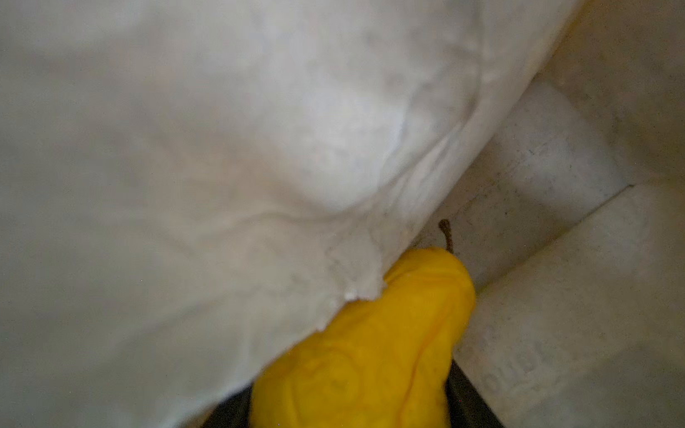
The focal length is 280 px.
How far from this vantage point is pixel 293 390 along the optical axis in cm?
6.3

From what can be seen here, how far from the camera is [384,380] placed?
0.213ft

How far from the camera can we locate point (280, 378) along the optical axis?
67 millimetres

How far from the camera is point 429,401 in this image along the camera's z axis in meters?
0.07

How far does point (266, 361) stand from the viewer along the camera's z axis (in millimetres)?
70

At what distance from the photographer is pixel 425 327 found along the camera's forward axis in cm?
7.4

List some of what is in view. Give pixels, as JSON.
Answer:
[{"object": "yellow toy fruit", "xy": [358, 363]}]
